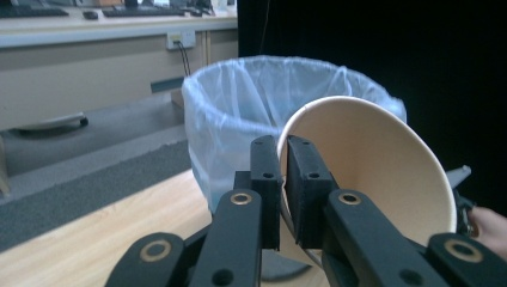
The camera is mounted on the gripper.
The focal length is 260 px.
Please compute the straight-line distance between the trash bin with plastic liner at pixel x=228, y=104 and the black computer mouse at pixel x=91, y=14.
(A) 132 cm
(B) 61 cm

A

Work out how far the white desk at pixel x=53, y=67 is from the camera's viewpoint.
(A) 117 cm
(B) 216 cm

A

